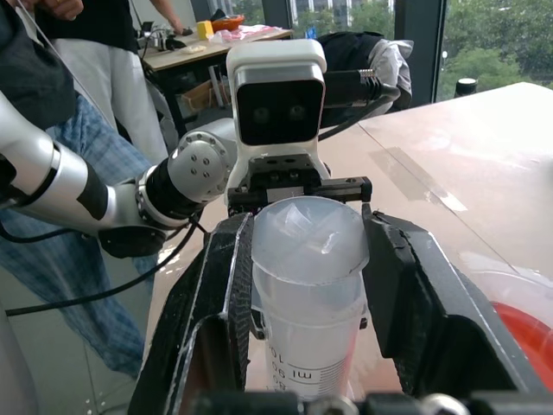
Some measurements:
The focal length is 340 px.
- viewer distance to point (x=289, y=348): 0.125 m.
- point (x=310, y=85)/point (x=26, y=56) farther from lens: Point (x=26, y=56).
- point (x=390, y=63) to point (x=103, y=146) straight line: 0.710 m.
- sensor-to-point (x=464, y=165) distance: 0.496 m.
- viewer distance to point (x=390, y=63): 0.869 m.
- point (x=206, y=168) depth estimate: 0.282 m.
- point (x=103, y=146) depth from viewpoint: 0.690 m.
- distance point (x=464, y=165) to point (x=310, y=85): 0.430 m.
